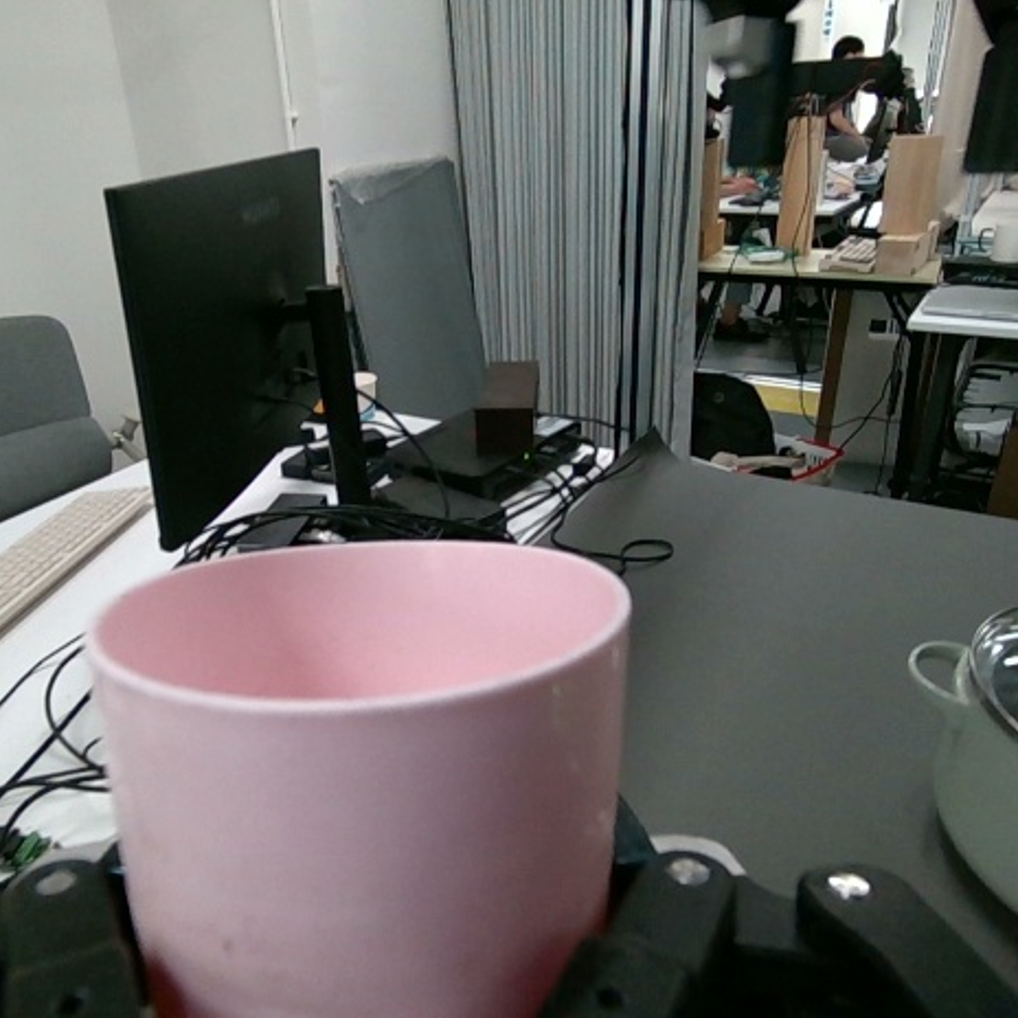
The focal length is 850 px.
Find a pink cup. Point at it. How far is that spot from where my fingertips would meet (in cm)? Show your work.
Where the fingertips would meet: at (399, 822), depth ≈ 16.4 cm
Pink cup: at (365, 738), depth ≈ 8.0 cm
Ahead = object depth − fingertip depth = 8.0 − 16.4 = -8.4 cm
Right of the fingertips ≈ 0.2 cm
Down from the fingertips ≈ -4.0 cm
Straight-line distance = √(ahead² + right² + down²) = √((-8.4)² + 0.2² + (-4.0)²) = 9.3 cm
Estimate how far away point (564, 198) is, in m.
2.394
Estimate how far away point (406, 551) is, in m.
0.143
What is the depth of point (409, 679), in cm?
14.3
